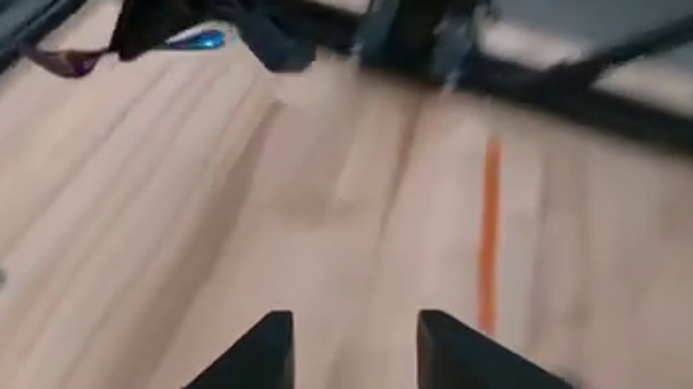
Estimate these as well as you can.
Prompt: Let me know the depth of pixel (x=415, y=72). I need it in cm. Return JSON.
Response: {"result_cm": 76.0}

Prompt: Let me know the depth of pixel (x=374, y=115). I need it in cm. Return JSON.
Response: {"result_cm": 69.6}

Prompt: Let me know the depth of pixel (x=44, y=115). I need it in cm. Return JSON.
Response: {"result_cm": 59.2}

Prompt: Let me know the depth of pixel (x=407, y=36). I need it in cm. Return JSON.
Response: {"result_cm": 73.1}

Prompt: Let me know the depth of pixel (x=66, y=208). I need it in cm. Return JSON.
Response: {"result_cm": 51.4}

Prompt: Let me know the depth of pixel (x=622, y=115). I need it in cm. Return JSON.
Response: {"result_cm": 75.8}

